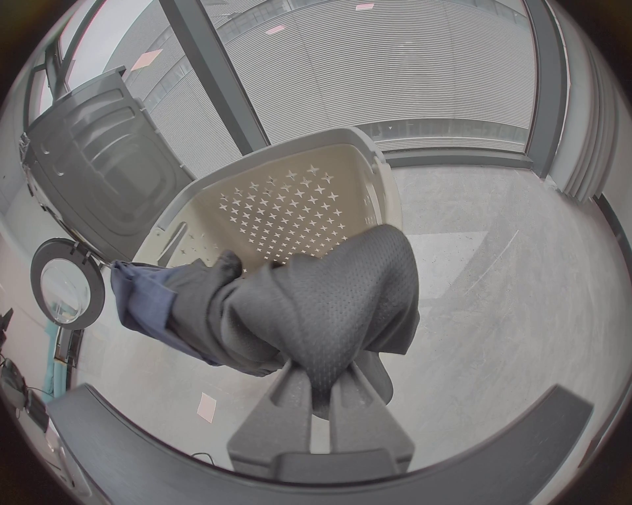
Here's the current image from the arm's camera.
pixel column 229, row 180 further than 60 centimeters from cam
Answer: No
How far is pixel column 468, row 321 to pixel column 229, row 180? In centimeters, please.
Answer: Estimated: 61.2 centimeters.
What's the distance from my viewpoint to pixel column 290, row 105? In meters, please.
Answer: The camera is 0.623 meters from pixel column 290, row 105.
